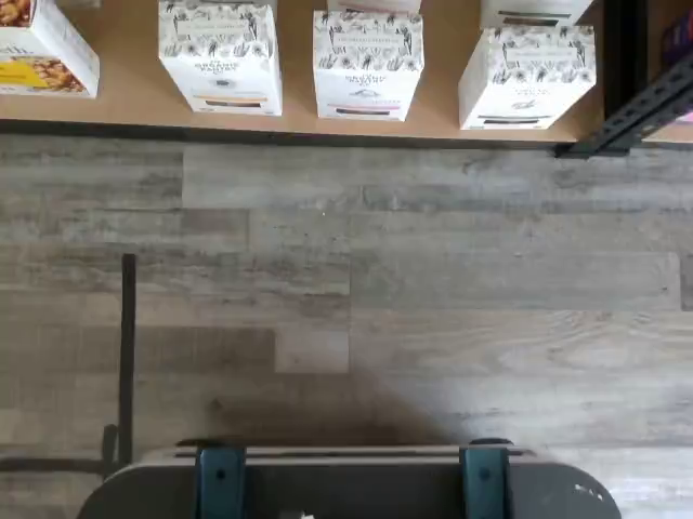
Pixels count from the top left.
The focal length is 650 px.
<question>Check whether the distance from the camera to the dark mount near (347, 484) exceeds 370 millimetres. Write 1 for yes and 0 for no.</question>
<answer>1</answer>
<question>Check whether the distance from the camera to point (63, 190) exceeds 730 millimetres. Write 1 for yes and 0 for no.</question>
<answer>1</answer>
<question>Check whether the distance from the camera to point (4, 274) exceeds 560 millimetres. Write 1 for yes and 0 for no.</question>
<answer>1</answer>
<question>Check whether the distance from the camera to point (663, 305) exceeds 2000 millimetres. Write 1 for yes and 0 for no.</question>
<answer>0</answer>
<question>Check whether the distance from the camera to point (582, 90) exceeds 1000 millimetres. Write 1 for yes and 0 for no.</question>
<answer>0</answer>
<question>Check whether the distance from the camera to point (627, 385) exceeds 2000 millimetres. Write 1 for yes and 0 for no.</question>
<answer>0</answer>
